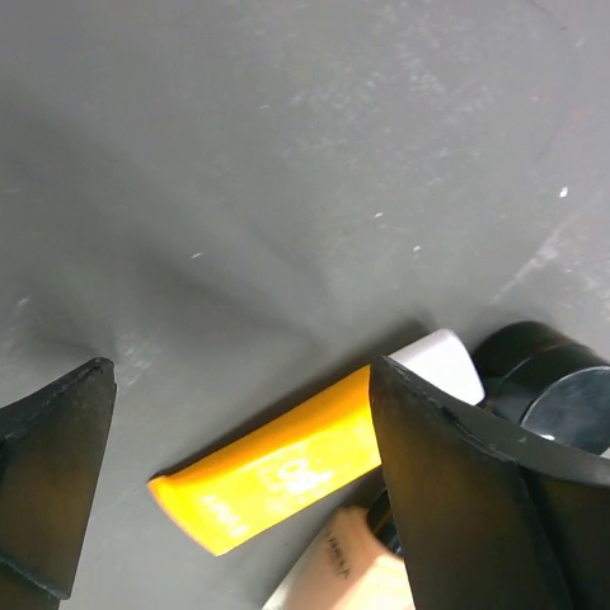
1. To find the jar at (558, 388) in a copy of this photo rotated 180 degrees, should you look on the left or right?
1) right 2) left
2
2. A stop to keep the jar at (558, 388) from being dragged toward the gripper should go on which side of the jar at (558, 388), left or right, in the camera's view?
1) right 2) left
2
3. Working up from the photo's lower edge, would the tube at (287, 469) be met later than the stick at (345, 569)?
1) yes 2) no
1
